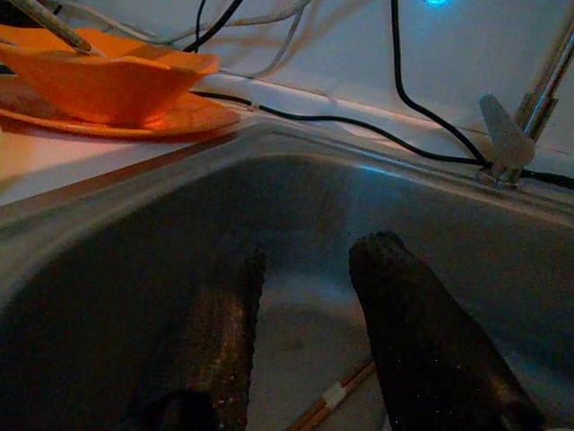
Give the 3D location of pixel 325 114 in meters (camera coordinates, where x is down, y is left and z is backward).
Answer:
(-0.123, -0.048, -0.448)

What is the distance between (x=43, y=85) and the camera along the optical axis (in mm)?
265

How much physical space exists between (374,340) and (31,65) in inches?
11.08

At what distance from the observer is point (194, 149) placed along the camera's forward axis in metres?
0.298

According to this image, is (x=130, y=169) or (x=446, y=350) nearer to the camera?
(x=446, y=350)

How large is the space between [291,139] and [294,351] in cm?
21.6

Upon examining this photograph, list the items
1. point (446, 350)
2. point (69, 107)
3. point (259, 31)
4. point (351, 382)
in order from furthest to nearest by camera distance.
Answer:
point (259, 31) → point (351, 382) → point (69, 107) → point (446, 350)

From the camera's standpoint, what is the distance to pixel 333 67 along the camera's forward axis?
17.09 inches

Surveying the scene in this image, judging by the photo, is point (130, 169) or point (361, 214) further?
point (361, 214)

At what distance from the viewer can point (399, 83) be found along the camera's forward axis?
0.377m

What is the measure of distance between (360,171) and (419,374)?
1.019 feet

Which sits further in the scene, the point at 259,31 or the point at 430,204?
the point at 259,31

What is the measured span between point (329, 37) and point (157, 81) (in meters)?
0.236

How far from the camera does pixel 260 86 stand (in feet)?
1.528

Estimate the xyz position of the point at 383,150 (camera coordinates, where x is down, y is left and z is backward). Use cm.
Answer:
(-7.1, -11.0, -40.7)

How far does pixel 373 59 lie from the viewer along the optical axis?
0.414 metres

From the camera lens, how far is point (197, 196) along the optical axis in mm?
264

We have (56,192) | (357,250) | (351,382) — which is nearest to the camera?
(357,250)

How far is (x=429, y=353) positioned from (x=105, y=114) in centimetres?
30.6

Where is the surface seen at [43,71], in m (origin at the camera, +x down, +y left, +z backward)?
(-0.097, 0.168, -0.245)

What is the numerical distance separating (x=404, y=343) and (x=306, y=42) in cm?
43.1

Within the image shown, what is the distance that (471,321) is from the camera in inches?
2.69

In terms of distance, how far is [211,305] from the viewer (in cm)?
6.7
